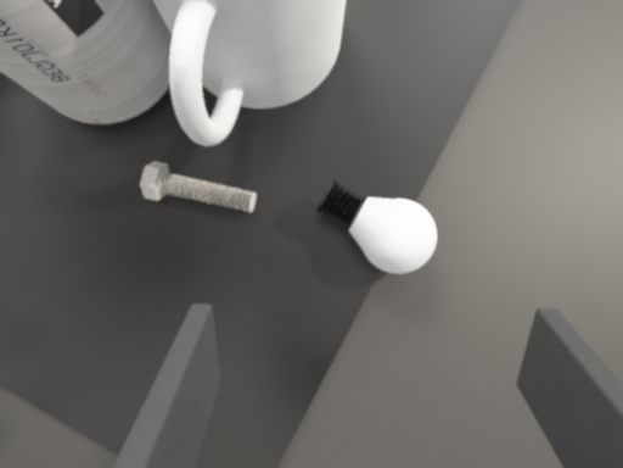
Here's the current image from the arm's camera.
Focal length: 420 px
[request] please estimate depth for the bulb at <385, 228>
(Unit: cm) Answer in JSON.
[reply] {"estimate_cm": 17.2}
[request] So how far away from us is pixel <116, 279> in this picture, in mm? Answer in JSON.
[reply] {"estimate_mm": 200}
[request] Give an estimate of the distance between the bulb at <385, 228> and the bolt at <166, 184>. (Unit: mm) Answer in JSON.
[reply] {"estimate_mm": 101}
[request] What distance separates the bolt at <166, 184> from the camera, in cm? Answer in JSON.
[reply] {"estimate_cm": 19.3}
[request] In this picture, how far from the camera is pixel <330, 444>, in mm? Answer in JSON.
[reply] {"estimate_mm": 193}
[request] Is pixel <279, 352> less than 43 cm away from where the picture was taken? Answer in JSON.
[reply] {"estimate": true}
